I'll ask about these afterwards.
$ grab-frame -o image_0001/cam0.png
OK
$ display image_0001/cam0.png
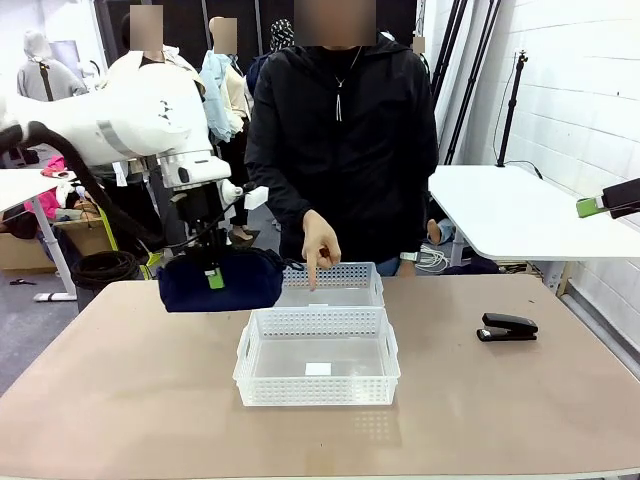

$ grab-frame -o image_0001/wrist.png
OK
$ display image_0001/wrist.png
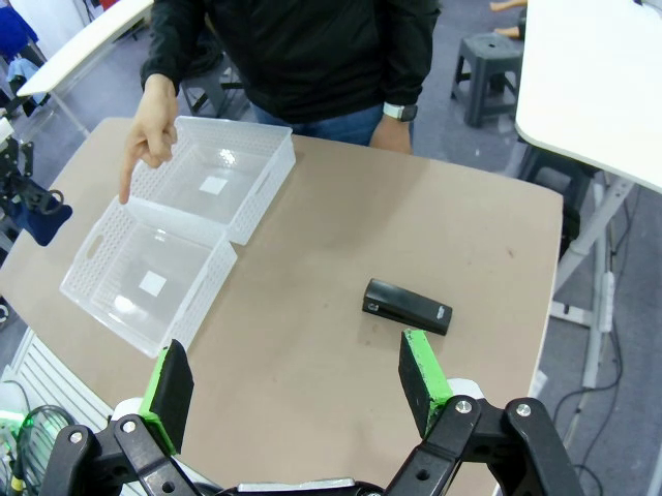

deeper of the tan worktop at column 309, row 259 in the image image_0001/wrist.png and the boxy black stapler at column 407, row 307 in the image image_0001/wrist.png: the tan worktop
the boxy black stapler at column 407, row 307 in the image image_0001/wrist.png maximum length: 113 mm
